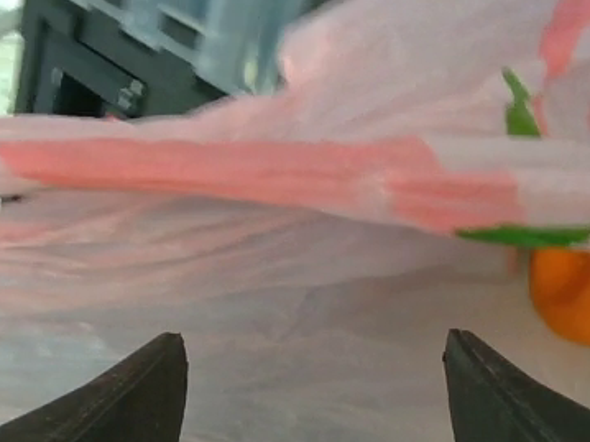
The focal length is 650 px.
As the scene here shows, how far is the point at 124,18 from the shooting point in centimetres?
25.7

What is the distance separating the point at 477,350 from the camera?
0.119 metres

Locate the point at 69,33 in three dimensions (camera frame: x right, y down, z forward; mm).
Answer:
(-94, -78, 281)

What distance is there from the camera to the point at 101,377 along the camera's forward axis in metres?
0.111

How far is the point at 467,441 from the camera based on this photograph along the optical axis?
0.119 m

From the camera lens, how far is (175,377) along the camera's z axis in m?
0.137

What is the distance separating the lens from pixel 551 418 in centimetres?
8.5

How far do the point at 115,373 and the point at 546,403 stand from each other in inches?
2.81

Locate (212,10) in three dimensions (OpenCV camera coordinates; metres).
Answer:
(-0.027, -0.071, 0.225)

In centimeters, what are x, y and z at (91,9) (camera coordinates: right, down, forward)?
(-8.1, -8.5, 26.9)

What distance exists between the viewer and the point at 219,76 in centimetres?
22.7

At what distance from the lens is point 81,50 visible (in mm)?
277

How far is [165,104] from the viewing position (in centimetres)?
24.7
